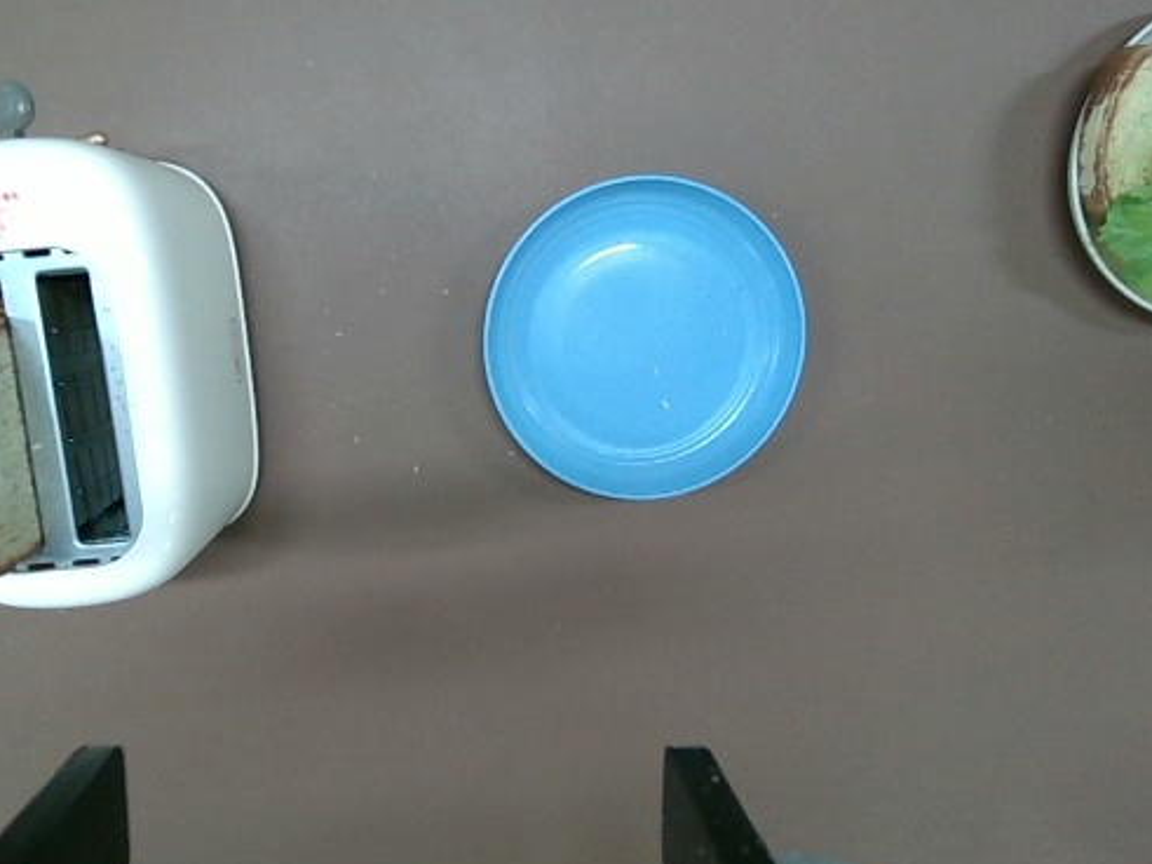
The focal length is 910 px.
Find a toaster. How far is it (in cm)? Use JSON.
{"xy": [102, 245], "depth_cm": 41.0}
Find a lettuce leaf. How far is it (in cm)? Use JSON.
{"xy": [1148, 235], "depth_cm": 54.0}
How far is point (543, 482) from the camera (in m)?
0.595
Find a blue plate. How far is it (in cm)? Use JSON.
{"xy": [644, 322], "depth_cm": 57.4}
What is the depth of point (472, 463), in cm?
59.3
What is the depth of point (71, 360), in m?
0.447
